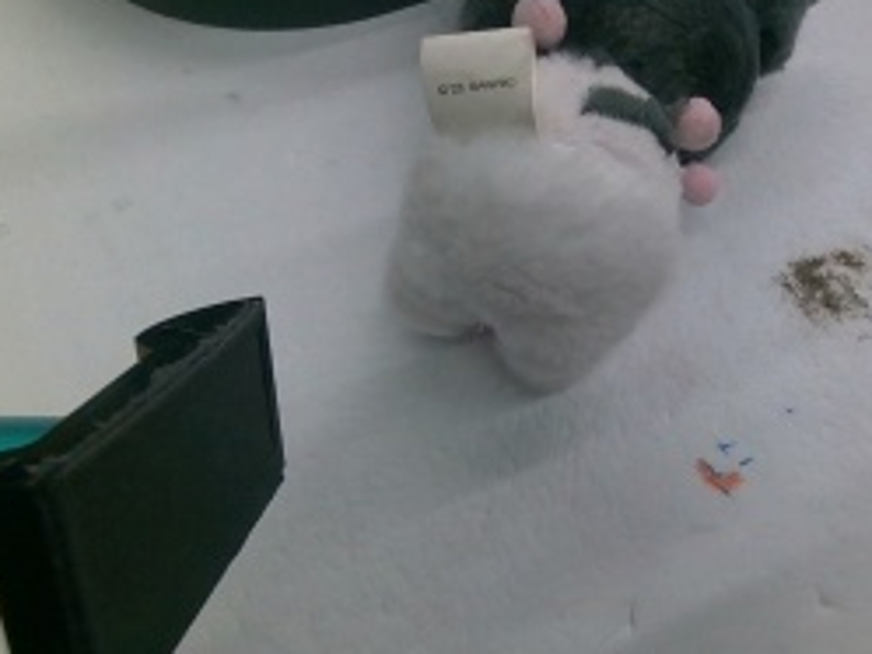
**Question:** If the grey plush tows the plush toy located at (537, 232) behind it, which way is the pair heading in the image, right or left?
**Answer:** Right.

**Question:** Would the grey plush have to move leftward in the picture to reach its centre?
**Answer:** Yes.

